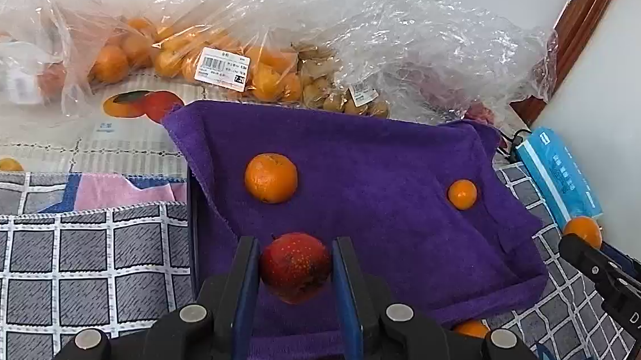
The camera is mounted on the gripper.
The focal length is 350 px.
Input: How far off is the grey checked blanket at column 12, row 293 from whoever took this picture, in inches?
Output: Maybe 6.5 inches.
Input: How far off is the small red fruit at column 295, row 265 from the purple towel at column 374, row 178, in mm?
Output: Somewhere around 242 millimeters.
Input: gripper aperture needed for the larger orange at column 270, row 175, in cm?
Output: Just about 4.1 centimeters.
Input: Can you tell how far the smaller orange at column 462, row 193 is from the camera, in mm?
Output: That's 327 millimeters.
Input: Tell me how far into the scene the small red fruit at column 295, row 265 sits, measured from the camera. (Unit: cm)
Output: I'd say 10.8 centimeters.
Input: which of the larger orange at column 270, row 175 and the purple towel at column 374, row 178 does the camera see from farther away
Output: The purple towel, by depth.
